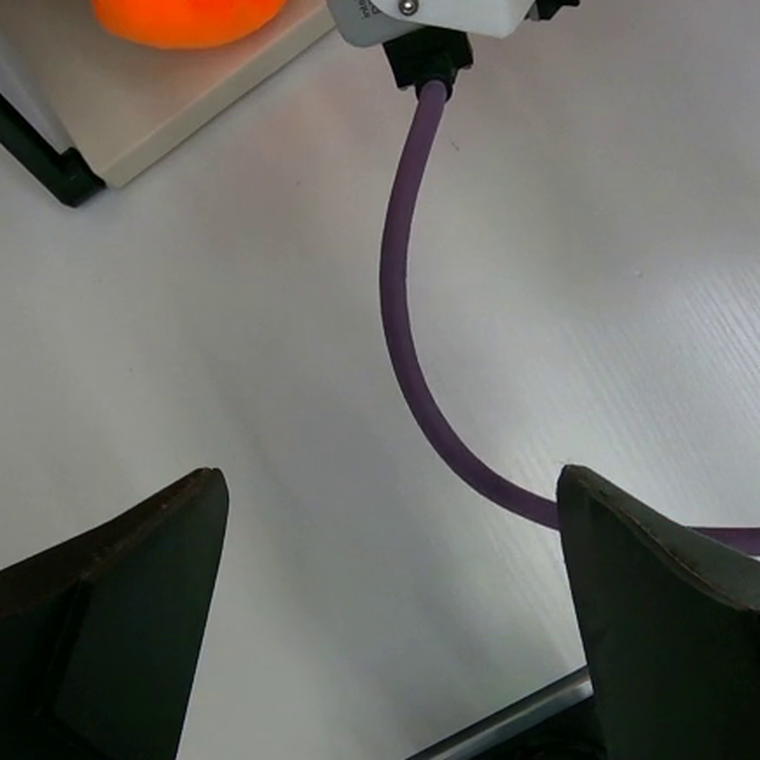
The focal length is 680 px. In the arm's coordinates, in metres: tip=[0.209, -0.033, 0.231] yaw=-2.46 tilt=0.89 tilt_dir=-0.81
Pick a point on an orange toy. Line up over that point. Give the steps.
Orange toy: at (168, 13)
Spot straight below the gripper: (435, 440)
Offset right in the image ≈ -0.108 m
Offset up in the image ≈ 0.186 m
Image right, in the arm's axes = (cos(yaw), sin(yaw)) = (cos(-2.46), sin(-2.46)) = (-0.777, -0.630)
Image up, in the arm's axes = (-sin(yaw), cos(yaw)) = (0.630, -0.777)
Move = offset right * image right + offset up * image up = -0.108 * (-0.777, -0.630) + 0.186 * (0.630, -0.777) = (0.201, -0.076) m
Goal = tip + move = (0.209, -0.033) + (0.201, -0.076) = (0.410, -0.109) m
Length of the move = sqrt(0.201^2 + (-0.076)^2) = 0.215 m
Lined up before moving (within 0.02 m)? 0.215 >= 0.02, so no
